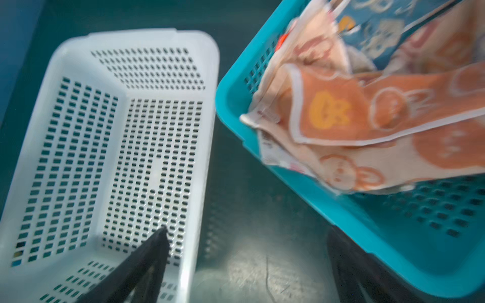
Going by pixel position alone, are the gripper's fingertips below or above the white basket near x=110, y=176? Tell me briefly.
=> In the picture, the gripper's fingertips are below the white basket near x=110, y=176.
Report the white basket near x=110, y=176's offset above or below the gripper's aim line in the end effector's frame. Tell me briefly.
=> Shift 11.1cm down.
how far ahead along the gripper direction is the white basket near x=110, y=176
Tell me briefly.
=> Around 20.3cm forward.
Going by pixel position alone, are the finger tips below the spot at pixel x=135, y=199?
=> Yes.
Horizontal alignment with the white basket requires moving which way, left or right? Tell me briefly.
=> Left, I think.
